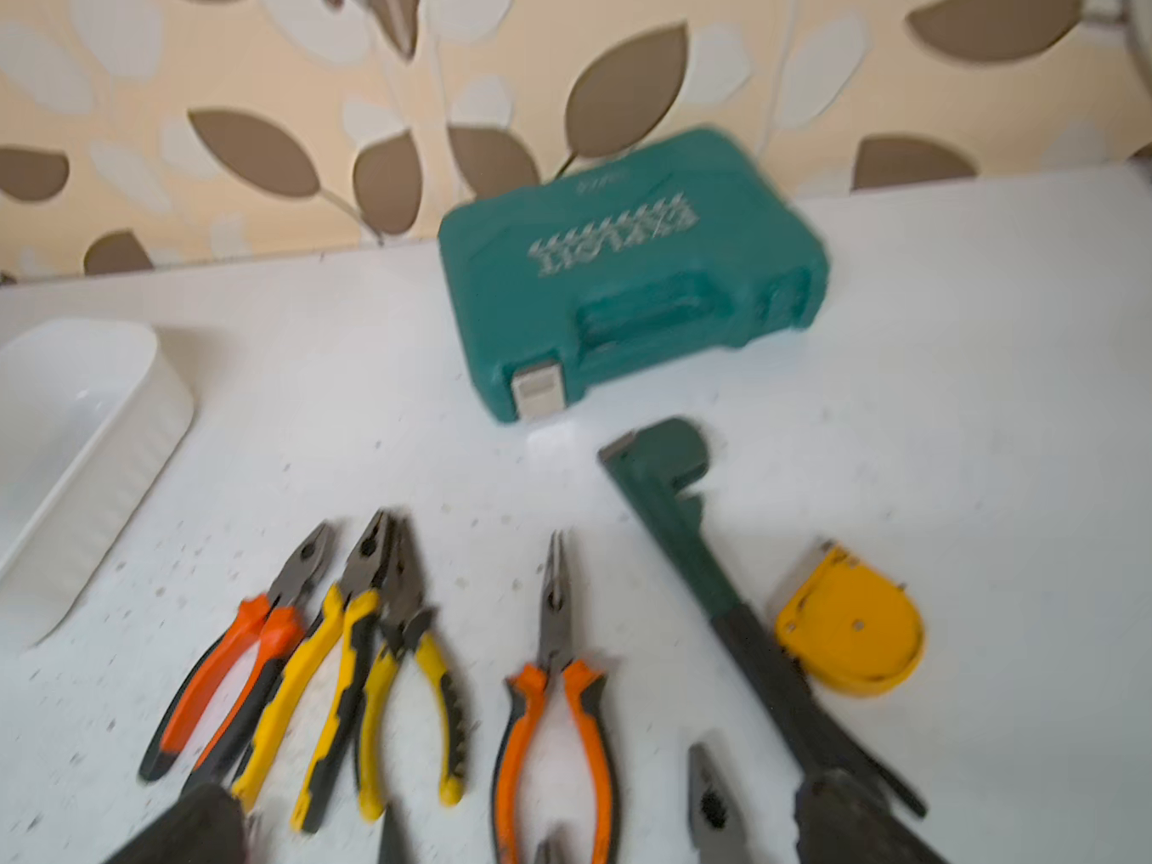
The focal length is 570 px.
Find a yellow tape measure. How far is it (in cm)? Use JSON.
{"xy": [846, 629], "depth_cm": 27.5}
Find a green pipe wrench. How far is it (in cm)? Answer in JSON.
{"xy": [669, 495], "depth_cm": 33.0}
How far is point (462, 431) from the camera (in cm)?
41.6
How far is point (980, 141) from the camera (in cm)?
45.0
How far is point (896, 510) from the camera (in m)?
0.324
